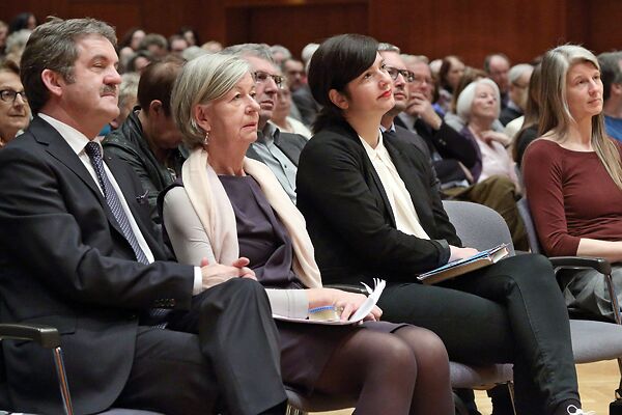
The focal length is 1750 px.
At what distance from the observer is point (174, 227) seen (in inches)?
180

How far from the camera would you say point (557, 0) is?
62.5 ft

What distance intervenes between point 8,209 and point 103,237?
266 millimetres

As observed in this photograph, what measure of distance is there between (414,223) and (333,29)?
1659cm

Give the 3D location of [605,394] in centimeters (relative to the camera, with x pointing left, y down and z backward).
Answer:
(-116, 74, -689)

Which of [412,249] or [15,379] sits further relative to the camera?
[412,249]

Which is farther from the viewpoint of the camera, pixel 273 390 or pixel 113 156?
pixel 113 156

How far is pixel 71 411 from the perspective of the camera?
3794mm

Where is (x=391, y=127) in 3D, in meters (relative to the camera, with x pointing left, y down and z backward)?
(-0.34, -0.34, -7.42)

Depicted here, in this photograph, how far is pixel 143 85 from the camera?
19.4 ft

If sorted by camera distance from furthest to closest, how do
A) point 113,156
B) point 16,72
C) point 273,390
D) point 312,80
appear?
point 16,72
point 312,80
point 113,156
point 273,390

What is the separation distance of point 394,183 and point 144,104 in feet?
3.05

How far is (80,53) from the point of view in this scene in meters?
4.35

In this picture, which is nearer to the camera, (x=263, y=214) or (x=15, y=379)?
(x=15, y=379)

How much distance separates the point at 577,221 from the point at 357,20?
15.6 metres

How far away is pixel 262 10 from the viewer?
2251cm

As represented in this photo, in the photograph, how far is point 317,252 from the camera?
5.33m

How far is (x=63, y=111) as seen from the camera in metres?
4.34

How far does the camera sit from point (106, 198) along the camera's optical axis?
4313 millimetres

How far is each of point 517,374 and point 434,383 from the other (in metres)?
0.55

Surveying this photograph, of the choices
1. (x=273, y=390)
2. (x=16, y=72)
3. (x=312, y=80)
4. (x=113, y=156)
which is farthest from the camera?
(x=16, y=72)

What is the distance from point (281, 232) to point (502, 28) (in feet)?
49.1

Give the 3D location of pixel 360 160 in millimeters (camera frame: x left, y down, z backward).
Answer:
(-152, -146, -5421)
